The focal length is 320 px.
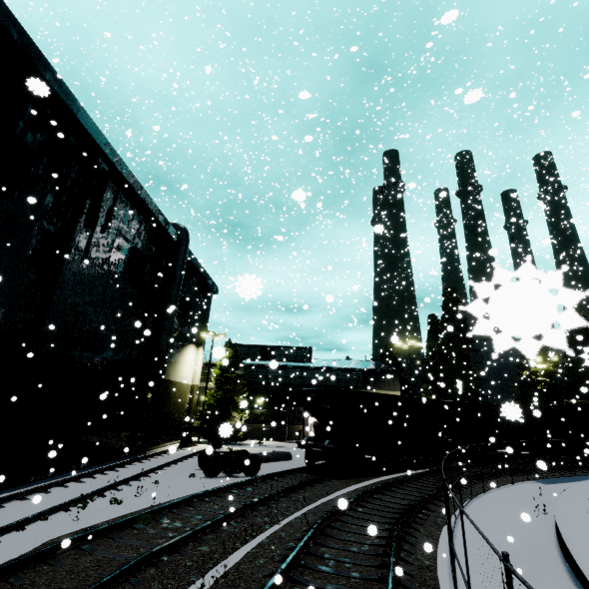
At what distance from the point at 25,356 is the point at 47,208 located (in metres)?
6.39

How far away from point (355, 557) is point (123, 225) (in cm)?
1994

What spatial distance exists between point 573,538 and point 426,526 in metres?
4.12

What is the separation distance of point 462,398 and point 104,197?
42.1 metres

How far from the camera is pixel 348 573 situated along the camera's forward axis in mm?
6920

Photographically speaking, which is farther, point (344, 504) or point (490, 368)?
point (490, 368)

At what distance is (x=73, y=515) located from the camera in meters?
9.65

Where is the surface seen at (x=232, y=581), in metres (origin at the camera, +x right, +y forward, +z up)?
(-1.25, 6.56, -5.78)

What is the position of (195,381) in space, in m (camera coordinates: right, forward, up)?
(-9.88, 32.16, -8.72)

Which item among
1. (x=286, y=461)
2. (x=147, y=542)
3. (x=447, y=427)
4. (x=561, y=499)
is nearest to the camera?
(x=147, y=542)

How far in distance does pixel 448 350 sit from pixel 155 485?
37.9 metres

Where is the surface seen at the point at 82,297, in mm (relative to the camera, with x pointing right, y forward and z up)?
(-10841, 16495, -183)

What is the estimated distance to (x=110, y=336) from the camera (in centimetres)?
1893

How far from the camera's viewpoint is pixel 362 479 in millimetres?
16822

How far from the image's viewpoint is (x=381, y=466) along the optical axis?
19801mm

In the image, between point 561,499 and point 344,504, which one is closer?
point 344,504

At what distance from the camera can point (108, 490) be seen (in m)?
12.2

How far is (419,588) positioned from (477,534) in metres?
4.76

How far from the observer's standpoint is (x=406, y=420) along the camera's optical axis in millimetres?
21154

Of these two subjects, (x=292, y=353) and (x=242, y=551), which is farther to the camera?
(x=292, y=353)

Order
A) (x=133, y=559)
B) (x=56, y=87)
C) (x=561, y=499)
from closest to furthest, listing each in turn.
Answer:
(x=133, y=559), (x=56, y=87), (x=561, y=499)

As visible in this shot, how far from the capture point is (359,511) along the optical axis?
11.2m

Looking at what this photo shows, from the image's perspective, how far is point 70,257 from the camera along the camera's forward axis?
1491 centimetres
